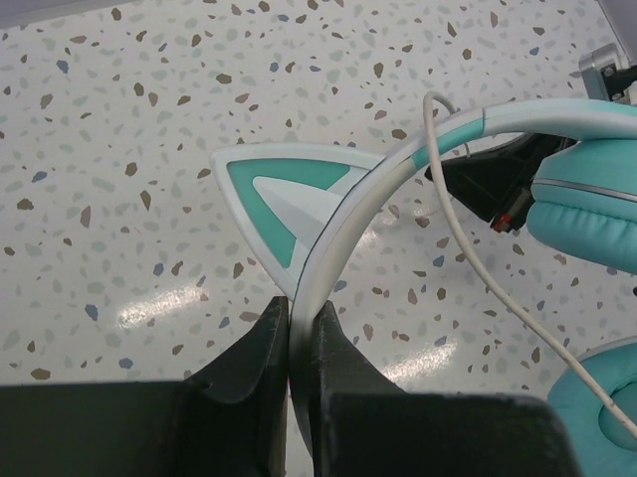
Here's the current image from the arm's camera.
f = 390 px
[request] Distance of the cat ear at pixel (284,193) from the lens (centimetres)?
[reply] 11.7
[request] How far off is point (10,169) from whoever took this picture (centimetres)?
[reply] 47.6
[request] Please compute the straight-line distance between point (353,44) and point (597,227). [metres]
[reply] 0.527
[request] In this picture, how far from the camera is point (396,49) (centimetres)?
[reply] 56.5
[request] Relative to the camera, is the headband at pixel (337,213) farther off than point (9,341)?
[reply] no
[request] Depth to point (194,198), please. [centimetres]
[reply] 49.3
